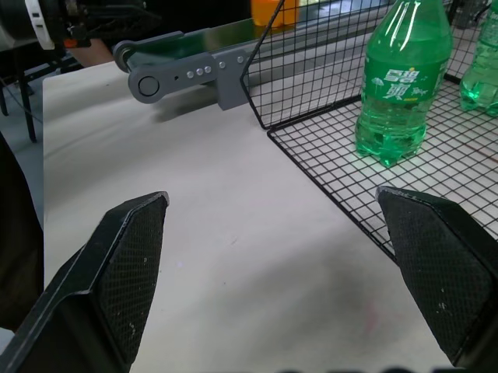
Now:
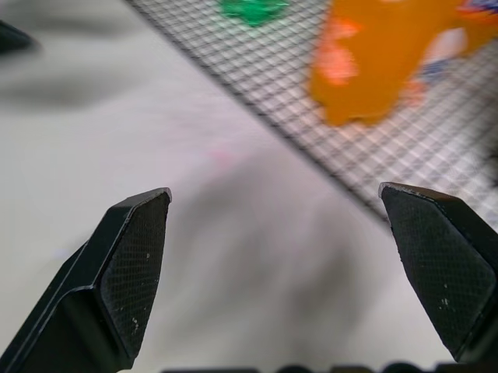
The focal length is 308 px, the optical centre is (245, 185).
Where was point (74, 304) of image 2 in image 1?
on the gripper
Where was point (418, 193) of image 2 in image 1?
on the gripper
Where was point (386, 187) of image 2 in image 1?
on the gripper
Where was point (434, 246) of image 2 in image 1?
on the gripper
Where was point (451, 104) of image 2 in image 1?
out of view
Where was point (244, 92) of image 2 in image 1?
hidden
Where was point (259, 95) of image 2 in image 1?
hidden
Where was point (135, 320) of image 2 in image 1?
on the gripper
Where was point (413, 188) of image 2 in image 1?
on the gripper
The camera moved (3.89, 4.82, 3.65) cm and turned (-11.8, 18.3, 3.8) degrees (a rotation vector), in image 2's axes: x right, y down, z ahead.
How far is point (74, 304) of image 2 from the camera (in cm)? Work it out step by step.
Match in image 1: it moves with the camera, so can't triangulate
Depth by eye ≈ 5.7 cm
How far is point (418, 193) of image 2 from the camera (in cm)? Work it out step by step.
Match in image 1: it moves with the camera, so can't triangulate
Depth by eye ≈ 8.2 cm
